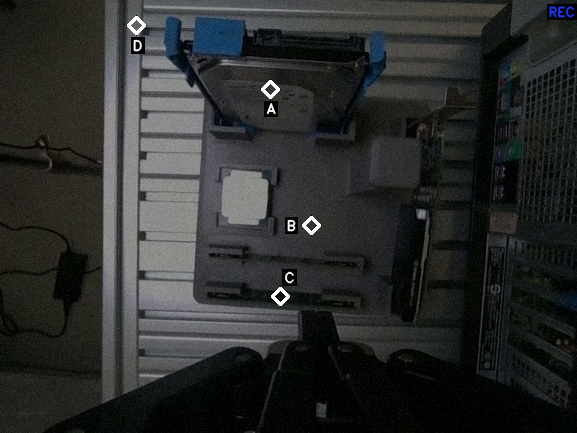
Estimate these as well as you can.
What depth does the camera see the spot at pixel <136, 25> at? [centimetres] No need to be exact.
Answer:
35 cm
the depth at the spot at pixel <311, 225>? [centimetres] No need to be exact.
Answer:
34 cm
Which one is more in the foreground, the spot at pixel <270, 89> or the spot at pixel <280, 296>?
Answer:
The spot at pixel <270, 89>
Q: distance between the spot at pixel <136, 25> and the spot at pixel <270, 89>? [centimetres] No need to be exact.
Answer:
21 cm
